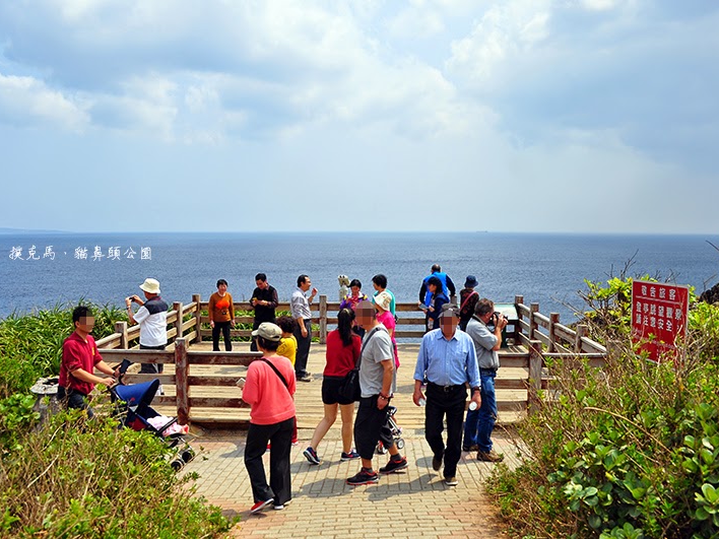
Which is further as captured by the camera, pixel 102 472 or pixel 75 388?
pixel 75 388

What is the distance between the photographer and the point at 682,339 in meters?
6.05

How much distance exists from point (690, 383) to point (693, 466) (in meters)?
1.15

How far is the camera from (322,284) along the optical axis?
7310cm

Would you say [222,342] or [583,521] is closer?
[583,521]

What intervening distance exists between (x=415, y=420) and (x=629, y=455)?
536cm

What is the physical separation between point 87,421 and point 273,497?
1.78 metres

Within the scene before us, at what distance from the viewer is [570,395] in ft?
16.5

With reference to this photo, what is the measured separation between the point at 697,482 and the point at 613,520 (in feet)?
1.95

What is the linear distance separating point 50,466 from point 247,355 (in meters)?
4.37

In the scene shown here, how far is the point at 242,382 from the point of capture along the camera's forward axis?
263 inches

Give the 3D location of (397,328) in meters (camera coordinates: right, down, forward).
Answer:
(1.17, 1.81, 20.21)

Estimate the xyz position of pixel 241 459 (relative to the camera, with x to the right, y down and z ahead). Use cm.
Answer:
(-141, 226, 783)

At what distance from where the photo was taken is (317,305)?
15305mm

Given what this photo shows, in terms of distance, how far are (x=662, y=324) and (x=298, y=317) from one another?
5.90 meters

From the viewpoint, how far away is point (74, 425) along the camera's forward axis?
5267 mm

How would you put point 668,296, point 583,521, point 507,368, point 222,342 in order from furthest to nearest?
1. point 222,342
2. point 507,368
3. point 668,296
4. point 583,521

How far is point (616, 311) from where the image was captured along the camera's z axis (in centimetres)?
1183

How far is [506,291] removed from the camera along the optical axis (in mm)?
64018

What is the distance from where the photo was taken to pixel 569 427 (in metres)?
4.71

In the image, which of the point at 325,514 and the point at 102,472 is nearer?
the point at 102,472

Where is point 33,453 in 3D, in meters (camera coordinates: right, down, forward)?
(-2.21, 1.24, 4.43)

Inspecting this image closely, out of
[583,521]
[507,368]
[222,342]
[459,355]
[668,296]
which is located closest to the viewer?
[583,521]
